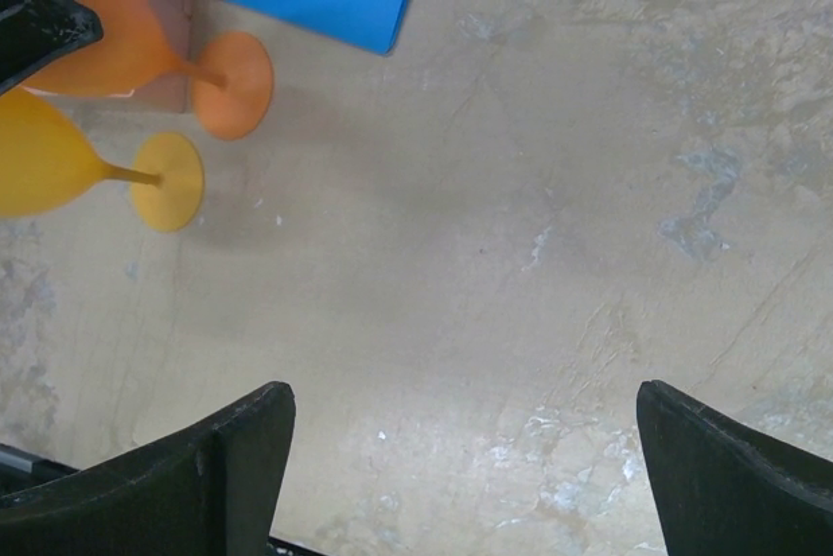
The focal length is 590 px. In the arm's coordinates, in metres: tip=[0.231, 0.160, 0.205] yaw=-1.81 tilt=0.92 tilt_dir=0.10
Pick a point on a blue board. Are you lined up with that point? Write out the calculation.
Blue board: at (374, 26)
Spot straight below the gripper: (606, 344)
Error right in the image ≈ -0.144 m
Error up in the image ≈ 0.198 m
Image right, in the arm's axes = (cos(yaw), sin(yaw)) = (cos(-1.81), sin(-1.81)) = (-0.237, -0.972)
Image up, in the arm's axes = (-sin(yaw), cos(yaw)) = (0.972, -0.237)
Move = error right * image right + error up * image up = -0.144 * (-0.237, -0.972) + 0.198 * (0.972, -0.237) = (0.227, 0.093) m
New position = tip + move = (0.231, 0.160) + (0.227, 0.093) = (0.458, 0.253) m
Length of the move = sqrt(0.227^2 + 0.093^2) = 0.245 m
Lined up (within 0.02 m)? 0.245 >= 0.02, so no
